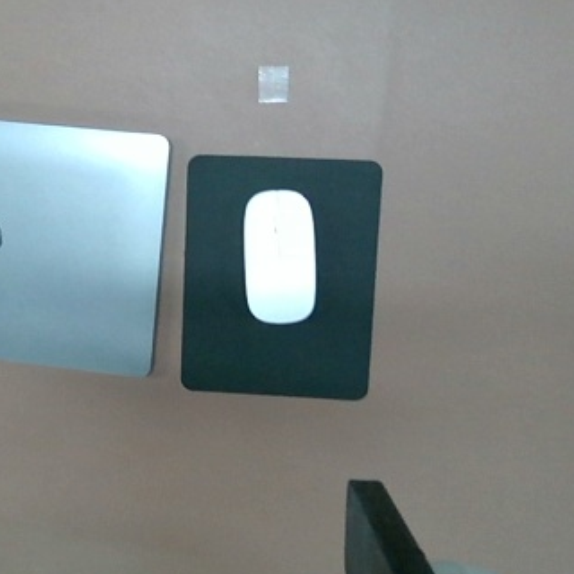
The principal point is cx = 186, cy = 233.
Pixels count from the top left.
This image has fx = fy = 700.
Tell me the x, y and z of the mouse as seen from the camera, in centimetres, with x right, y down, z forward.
[7.8, 2.0, 59.1]
